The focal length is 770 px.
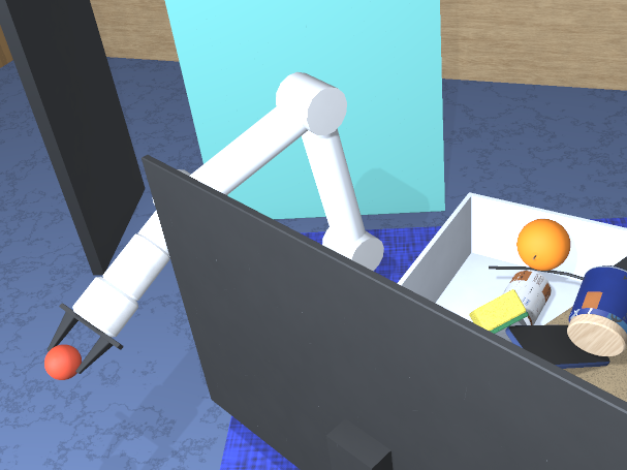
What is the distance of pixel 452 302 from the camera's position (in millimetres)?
1218

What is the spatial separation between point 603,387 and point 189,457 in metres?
1.31

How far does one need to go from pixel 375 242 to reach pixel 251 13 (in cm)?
145.7

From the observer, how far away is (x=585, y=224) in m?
1.16

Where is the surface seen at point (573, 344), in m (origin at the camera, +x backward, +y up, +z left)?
(-1.013, -0.146, -0.346)

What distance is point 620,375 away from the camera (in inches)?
39.47

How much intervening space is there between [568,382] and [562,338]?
0.59m

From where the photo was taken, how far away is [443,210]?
2769 mm

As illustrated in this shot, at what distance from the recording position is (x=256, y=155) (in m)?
0.98

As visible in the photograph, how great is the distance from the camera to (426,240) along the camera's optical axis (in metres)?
1.36

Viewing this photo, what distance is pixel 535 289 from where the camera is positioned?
1.13m

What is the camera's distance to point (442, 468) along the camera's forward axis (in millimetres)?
619

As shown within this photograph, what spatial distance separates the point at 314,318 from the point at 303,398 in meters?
0.13

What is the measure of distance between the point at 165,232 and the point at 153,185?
2.32 inches

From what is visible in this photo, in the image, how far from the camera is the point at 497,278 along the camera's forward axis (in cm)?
125.0

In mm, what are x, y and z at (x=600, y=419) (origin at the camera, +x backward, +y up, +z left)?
(-454, -110, -171)

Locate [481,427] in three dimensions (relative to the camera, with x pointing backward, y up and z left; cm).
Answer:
(-54.9, -13.8, -12.1)
